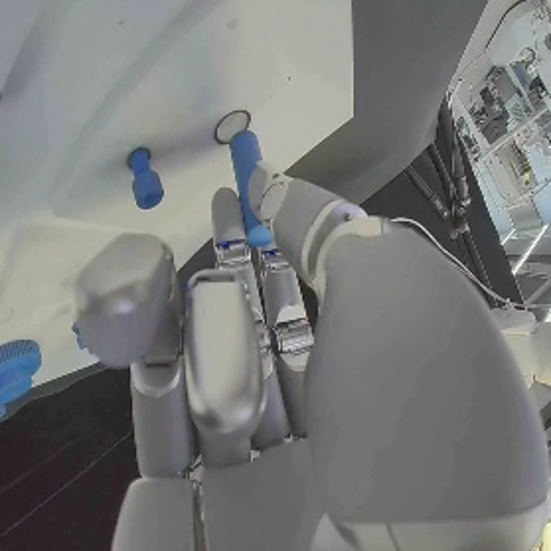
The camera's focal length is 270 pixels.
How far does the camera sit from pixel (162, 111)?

11 cm.

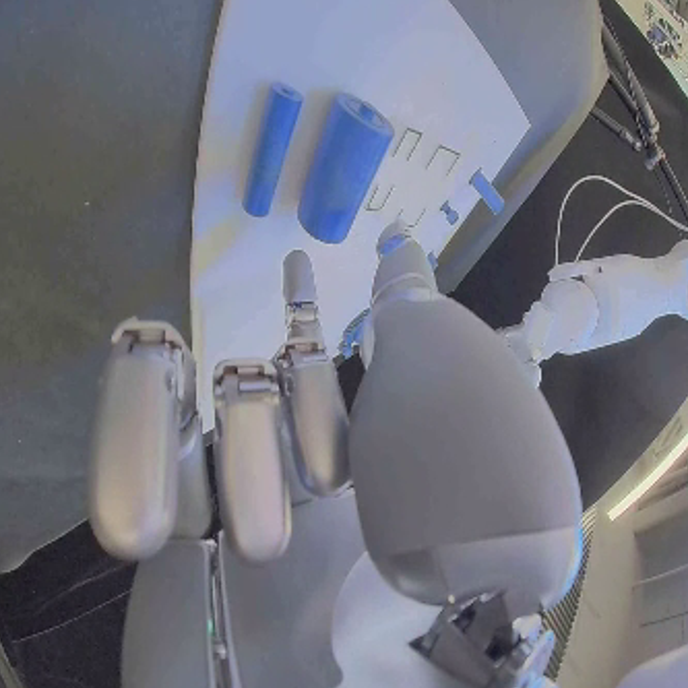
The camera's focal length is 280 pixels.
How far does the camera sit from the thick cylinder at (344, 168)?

13 cm.

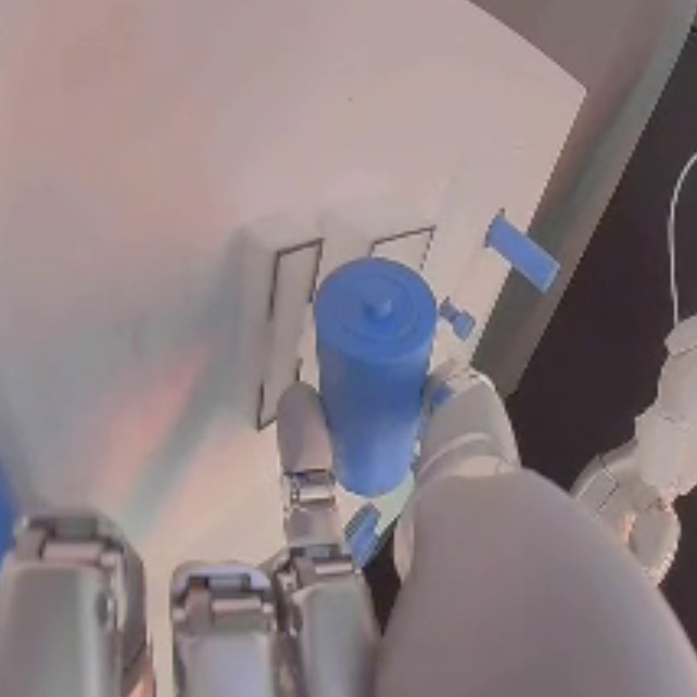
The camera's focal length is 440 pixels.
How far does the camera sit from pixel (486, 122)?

20 cm.

